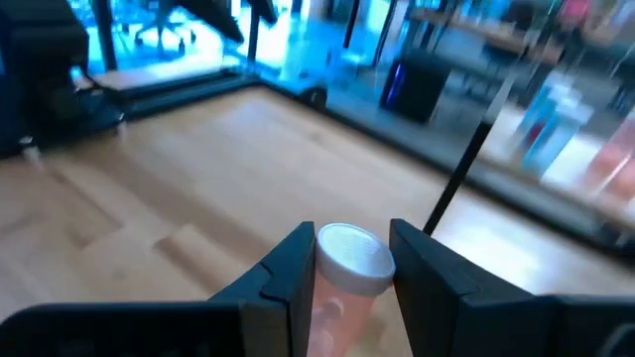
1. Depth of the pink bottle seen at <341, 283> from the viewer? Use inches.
About 3.6 inches from the camera.
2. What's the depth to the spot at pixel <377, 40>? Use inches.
Around 145.7 inches.
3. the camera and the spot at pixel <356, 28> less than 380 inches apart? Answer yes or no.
Yes.
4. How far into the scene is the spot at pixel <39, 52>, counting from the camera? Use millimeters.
The depth is 332 millimeters.
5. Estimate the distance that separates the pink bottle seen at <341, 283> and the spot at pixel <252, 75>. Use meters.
About 0.677 meters, straight-line.
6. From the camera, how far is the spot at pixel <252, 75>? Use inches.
The camera is 27.5 inches from the spot at pixel <252, 75>.
